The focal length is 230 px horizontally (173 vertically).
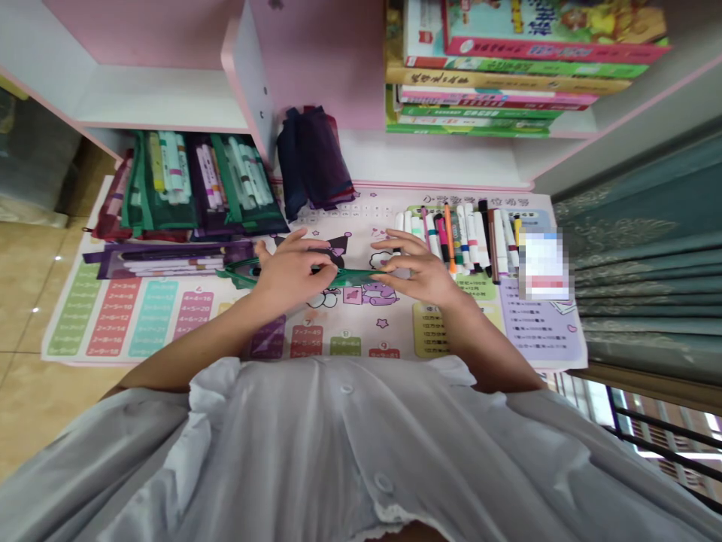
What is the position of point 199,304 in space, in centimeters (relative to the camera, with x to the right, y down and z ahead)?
(-25.2, 6.8, 33.3)

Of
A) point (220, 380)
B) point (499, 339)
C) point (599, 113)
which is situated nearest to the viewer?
point (220, 380)

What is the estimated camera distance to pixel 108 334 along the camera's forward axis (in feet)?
0.981

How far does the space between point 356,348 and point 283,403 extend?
186mm

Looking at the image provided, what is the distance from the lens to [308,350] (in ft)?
1.131

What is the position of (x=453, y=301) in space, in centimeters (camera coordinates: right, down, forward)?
(11.1, 5.0, 30.5)

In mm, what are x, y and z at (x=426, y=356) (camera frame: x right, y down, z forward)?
(97, 172, 369)

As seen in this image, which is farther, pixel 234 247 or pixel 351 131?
pixel 351 131

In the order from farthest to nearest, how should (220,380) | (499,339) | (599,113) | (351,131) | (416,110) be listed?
(351,131)
(599,113)
(499,339)
(416,110)
(220,380)

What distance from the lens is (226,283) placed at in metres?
0.349

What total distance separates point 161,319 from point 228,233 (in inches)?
7.87

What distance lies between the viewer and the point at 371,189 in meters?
0.436

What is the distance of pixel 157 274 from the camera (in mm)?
316

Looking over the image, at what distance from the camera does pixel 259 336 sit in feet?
1.104

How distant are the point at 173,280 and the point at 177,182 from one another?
19.3 cm

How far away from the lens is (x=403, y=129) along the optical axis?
0.314 metres

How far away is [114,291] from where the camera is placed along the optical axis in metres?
0.314

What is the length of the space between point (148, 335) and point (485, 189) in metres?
0.671

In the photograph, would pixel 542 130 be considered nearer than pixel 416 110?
No

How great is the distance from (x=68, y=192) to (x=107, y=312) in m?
1.234

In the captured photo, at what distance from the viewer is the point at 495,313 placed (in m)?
0.413

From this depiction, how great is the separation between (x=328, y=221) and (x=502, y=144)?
16.73 inches

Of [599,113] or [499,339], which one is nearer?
[499,339]
